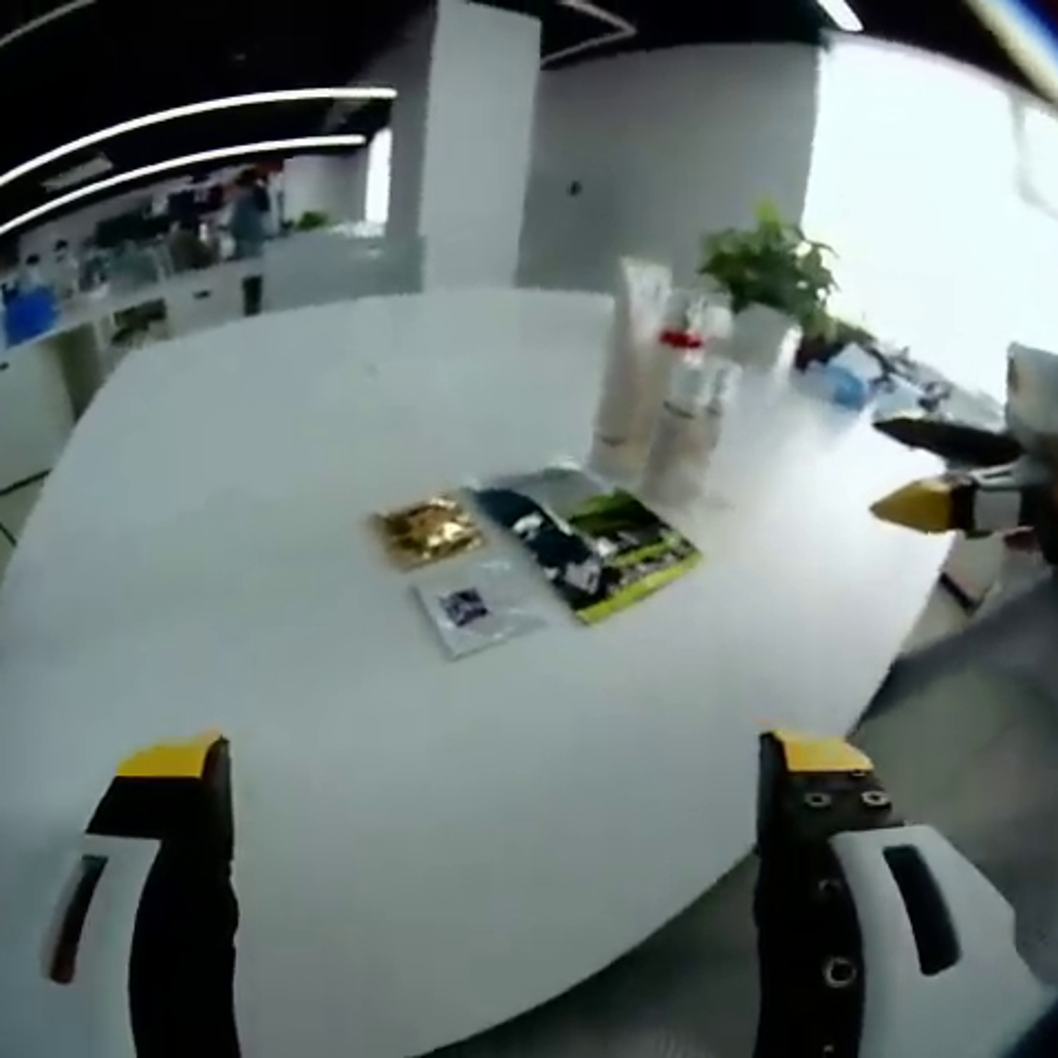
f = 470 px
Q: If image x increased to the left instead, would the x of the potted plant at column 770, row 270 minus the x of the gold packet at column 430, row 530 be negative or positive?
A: negative
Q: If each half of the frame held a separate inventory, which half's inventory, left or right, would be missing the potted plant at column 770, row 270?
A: left
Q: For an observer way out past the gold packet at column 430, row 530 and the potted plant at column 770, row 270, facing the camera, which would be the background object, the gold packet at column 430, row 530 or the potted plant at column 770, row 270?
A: the gold packet
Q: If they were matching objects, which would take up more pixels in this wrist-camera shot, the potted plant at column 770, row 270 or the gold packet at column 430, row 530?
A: the gold packet
